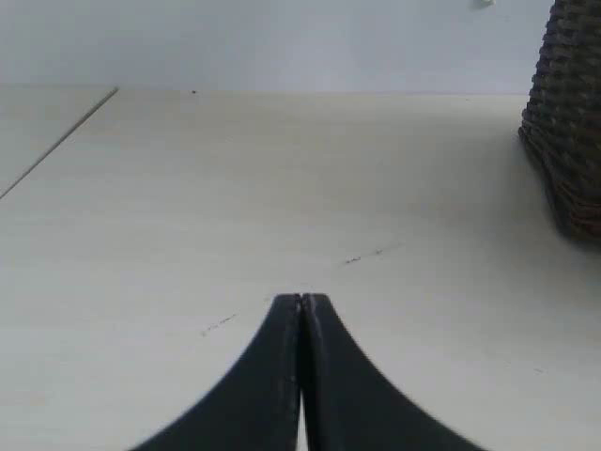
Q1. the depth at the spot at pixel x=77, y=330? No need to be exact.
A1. 326 mm

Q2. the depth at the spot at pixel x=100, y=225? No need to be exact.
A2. 422 mm

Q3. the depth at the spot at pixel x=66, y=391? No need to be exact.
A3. 288 mm

